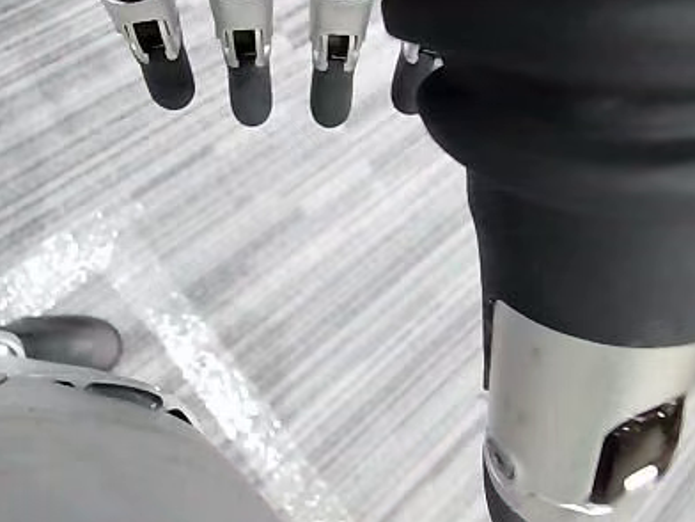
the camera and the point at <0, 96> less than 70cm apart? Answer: yes
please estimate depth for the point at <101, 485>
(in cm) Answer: Approximately 15.3cm.
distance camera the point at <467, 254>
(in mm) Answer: I'd estimate 704mm.
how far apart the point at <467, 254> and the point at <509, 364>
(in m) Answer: Approximately 0.637m.
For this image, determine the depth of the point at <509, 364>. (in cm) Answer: 8.1cm or so.
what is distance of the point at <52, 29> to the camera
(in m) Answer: Roughly 0.496m.
